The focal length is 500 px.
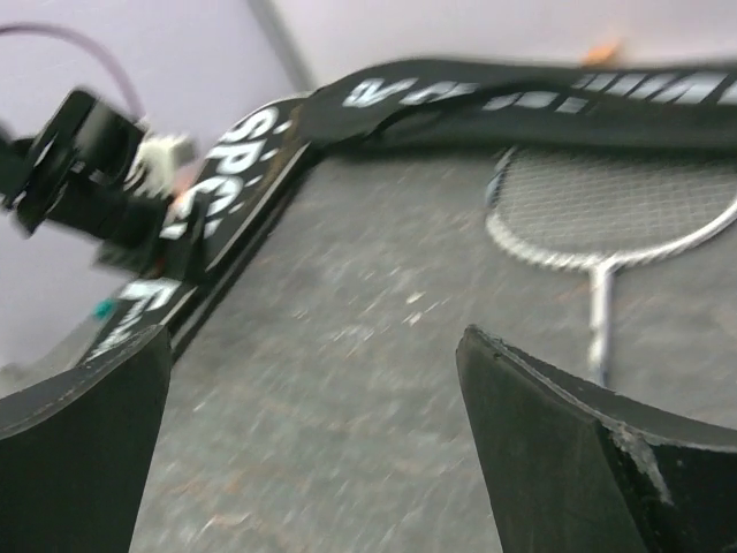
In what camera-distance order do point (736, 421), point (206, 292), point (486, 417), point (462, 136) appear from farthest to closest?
point (206, 292) → point (462, 136) → point (736, 421) → point (486, 417)

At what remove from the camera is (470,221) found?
472mm

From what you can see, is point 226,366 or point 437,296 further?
point 226,366

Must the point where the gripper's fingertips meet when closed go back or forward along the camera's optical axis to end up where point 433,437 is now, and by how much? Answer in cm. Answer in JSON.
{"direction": "forward", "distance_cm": 18.6}

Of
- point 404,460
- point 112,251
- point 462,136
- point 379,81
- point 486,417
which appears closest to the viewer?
point 486,417

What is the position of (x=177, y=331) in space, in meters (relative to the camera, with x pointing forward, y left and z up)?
(0.572, 0.227, -0.065)

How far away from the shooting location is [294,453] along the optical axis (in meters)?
0.38

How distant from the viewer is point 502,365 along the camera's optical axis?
0.383ft

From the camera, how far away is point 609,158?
439mm

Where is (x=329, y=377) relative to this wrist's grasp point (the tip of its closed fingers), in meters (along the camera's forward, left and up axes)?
(0.265, 0.016, -0.067)

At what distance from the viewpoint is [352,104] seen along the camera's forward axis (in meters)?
0.69

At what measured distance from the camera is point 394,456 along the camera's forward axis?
338 mm

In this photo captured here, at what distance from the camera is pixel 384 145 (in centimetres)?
60.6

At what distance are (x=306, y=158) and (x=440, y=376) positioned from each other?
1.484 ft

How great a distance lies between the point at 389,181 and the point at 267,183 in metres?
0.21

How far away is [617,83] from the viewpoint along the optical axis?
18.22 inches

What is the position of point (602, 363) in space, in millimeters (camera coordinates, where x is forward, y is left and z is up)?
(320, -143, -54)

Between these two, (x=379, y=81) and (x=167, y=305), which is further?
(x=379, y=81)

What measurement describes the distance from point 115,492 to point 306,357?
342 mm

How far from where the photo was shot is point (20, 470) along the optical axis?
0.07 meters

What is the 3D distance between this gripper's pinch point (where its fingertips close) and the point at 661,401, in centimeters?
23.4

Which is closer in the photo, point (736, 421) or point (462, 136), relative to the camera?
point (736, 421)

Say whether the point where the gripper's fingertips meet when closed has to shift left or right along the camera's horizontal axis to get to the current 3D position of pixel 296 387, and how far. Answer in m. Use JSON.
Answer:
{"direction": "left", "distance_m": 0.046}

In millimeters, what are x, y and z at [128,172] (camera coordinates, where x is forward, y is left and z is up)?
(447, 226, 98)

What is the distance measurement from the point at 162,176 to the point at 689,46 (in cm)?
53.9

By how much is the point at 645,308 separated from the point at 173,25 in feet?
2.63

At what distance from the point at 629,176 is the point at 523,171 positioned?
3.64 inches
